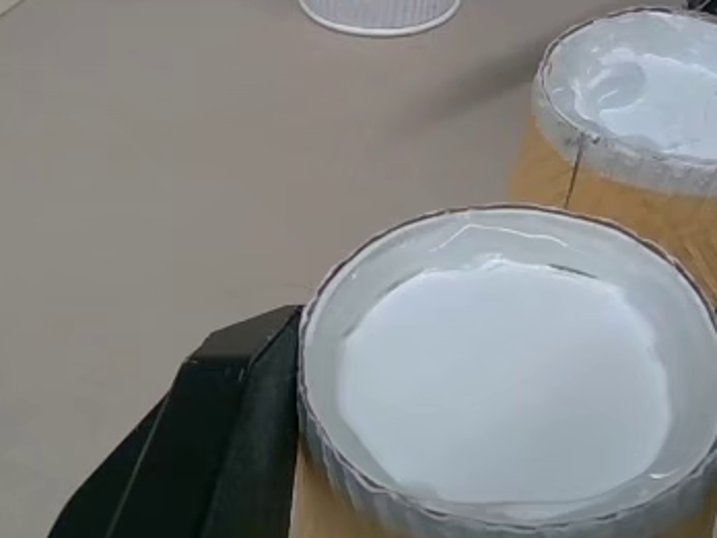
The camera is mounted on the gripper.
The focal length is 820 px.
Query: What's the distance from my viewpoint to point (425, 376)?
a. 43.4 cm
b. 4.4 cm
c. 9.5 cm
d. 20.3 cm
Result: c.
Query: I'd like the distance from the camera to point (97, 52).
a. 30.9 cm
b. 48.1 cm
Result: a.
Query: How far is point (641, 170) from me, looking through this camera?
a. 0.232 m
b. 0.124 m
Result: b.
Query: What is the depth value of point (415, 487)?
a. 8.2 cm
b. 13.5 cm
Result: a.
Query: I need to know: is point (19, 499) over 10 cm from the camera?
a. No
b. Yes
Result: b.
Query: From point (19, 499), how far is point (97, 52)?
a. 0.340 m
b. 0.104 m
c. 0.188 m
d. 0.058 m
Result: c.
